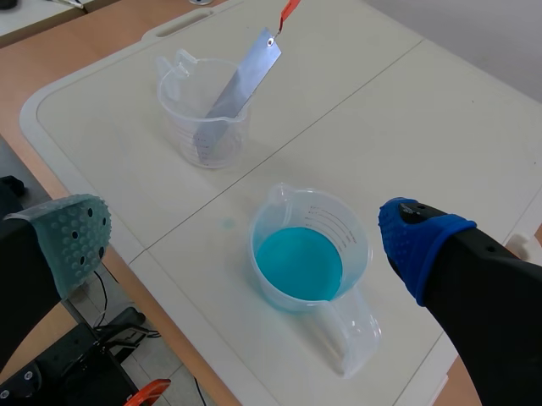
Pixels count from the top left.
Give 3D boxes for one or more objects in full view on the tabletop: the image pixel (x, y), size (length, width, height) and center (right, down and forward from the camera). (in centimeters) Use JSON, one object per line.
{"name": "clear plastic measuring cup", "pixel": [285, 205], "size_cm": [14.6, 9.0, 8.9], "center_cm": [4.4, 6.4, 29.0]}

